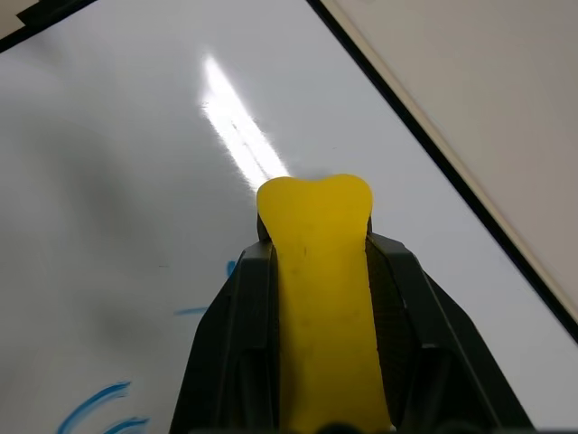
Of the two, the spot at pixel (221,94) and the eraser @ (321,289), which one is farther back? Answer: Of the spot at pixel (221,94) and the eraser @ (321,289), the more distant from the viewpoint is the spot at pixel (221,94).
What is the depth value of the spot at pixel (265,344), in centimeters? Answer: Relative to the camera, the spot at pixel (265,344) sits at a depth of 6.2 centimetres.
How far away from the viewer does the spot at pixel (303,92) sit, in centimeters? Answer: The spot at pixel (303,92) lies at roughly 13.5 centimetres from the camera.
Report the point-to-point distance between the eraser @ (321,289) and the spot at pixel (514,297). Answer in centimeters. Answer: From the eraser @ (321,289) to the spot at pixel (514,297) it is 7.5 centimetres.
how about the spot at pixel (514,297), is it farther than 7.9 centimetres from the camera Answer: yes
